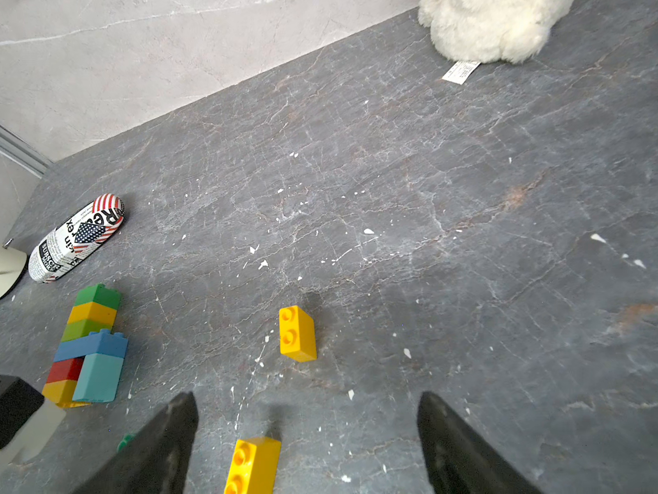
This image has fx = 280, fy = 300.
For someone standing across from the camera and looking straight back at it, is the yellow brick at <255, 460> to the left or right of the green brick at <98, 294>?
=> Left.
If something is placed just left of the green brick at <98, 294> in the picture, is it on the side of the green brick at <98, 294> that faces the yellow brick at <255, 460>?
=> No.
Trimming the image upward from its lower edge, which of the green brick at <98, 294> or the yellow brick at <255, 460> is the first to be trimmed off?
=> The yellow brick.
